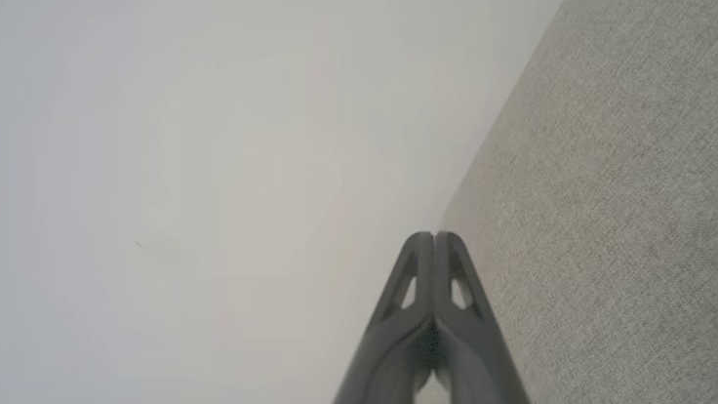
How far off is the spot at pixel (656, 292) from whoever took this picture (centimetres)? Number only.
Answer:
17.0
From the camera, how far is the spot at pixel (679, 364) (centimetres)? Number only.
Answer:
15.4
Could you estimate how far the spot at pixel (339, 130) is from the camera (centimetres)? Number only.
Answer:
59.9
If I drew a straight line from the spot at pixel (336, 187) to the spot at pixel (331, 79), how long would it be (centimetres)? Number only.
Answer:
14.0
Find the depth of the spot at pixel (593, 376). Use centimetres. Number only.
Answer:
19.2
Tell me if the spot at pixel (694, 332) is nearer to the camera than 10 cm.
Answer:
no
